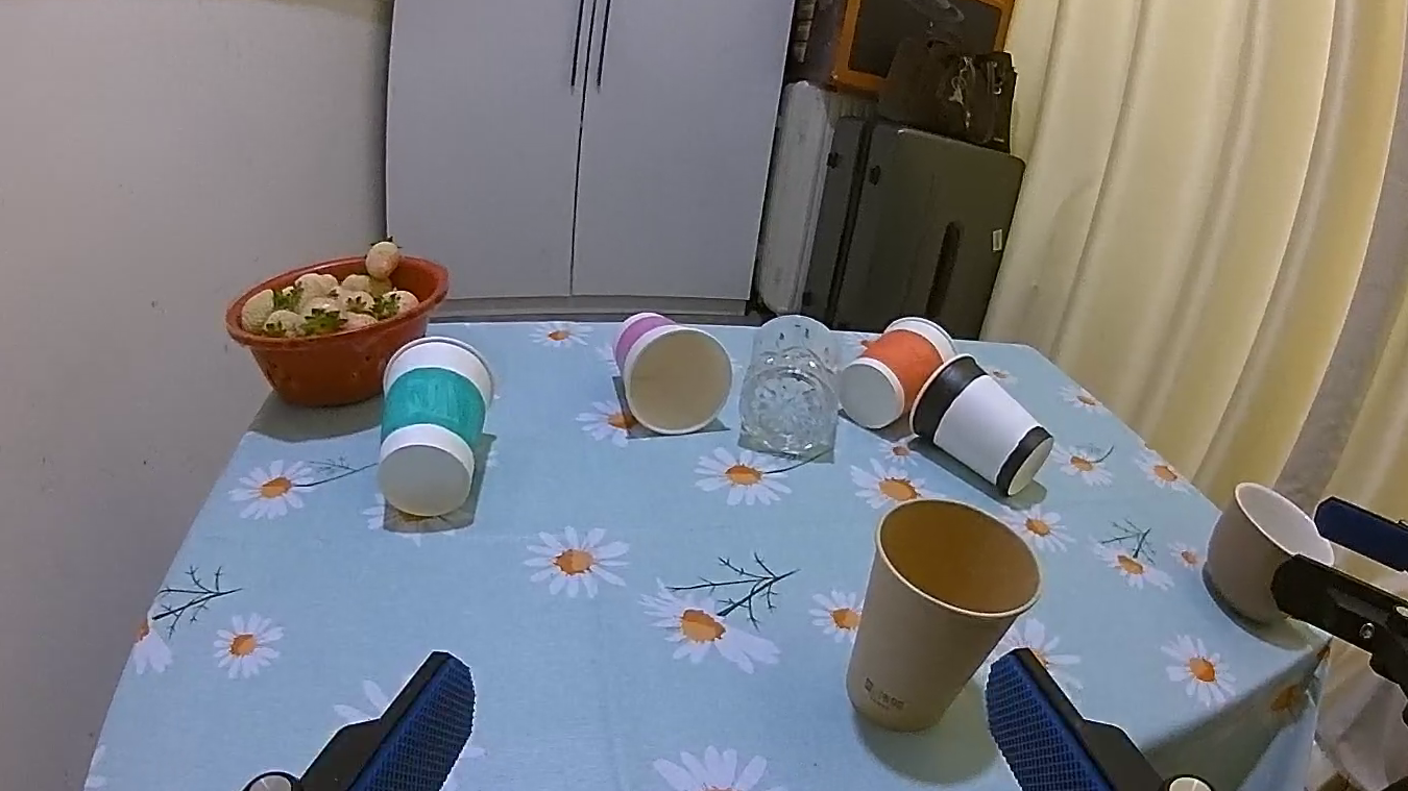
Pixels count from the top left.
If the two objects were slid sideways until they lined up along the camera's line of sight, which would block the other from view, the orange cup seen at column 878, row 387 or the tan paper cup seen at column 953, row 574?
the tan paper cup
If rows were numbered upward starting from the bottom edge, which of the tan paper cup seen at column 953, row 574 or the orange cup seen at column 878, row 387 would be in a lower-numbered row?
the tan paper cup
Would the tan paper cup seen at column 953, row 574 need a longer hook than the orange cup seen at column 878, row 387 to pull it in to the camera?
no
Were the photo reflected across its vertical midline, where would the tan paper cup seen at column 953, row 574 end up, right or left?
left
